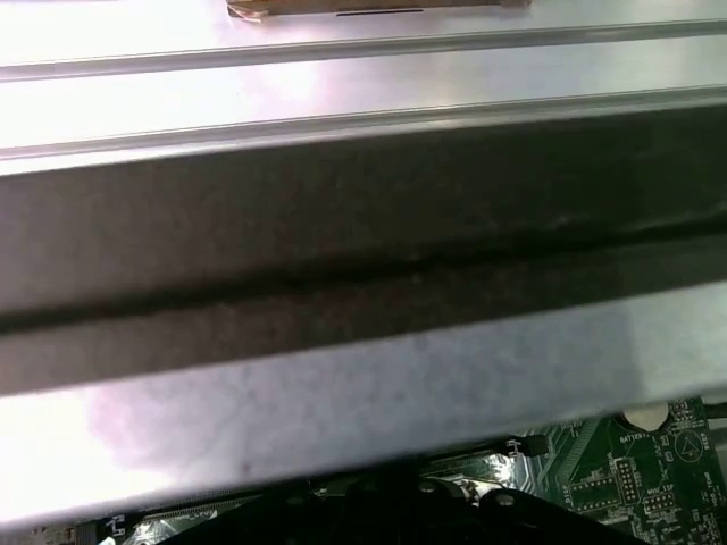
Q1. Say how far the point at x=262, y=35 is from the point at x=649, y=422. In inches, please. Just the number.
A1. 9.4

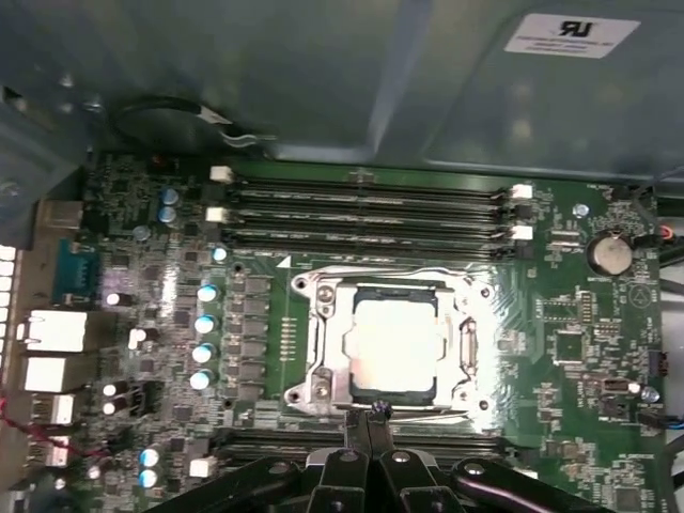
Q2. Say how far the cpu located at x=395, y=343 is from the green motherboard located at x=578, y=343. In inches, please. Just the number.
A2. 3.9

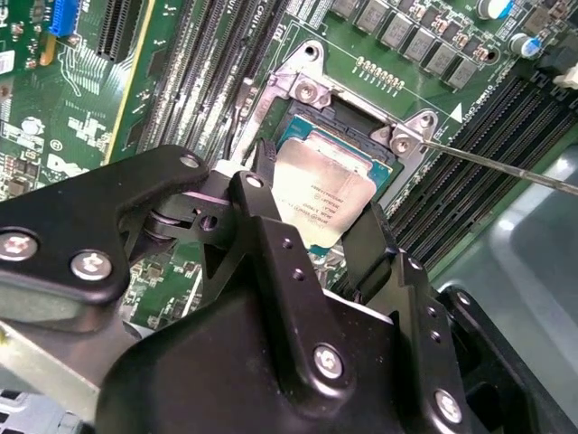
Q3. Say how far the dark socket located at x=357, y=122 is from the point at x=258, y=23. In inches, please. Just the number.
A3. 2.2

